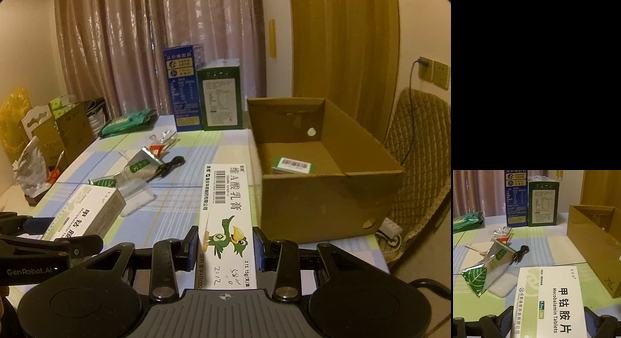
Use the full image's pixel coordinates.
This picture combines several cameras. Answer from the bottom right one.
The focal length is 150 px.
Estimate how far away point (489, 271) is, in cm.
36.0
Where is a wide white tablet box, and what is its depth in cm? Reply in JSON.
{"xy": [550, 303], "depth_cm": 14.4}
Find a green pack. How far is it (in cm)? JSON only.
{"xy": [462, 224], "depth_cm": 56.8}
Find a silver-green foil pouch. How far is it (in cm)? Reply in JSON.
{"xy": [486, 271], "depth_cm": 35.3}
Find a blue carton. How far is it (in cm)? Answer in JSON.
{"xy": [516, 195], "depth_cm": 53.1}
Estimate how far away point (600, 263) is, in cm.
38.6
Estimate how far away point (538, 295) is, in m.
0.151
